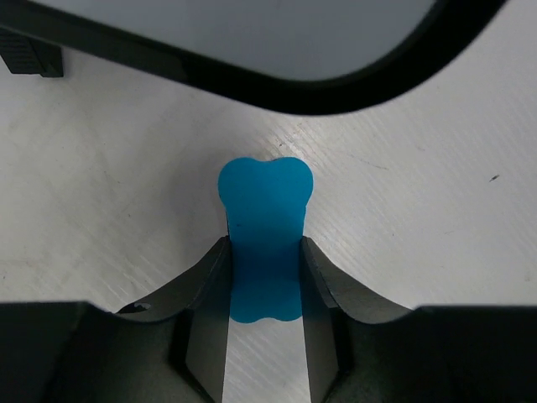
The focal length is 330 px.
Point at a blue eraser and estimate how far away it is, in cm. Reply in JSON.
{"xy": [263, 195], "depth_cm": 13.3}
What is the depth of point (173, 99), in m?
0.145
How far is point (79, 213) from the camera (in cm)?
14.7
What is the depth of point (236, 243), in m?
0.136
